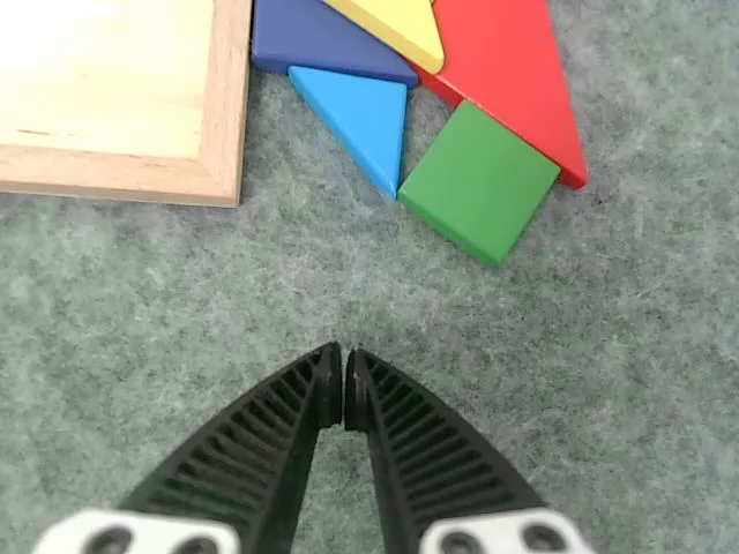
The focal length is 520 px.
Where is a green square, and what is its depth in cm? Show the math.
Location: (479, 182)
Endpoints: (428, 148), (529, 221)
Size in pixels = sqrt((529 - 428)^2 + (221 - 148)^2) = 125 px
Real size ≈ 3.5 cm
Distance from the camera = focal length * real size / size in pixels = 520 * 3.5 / 125 = 14.6 cm
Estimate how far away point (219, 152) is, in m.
0.14
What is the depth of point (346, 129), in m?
0.14
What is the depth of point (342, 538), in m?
0.13
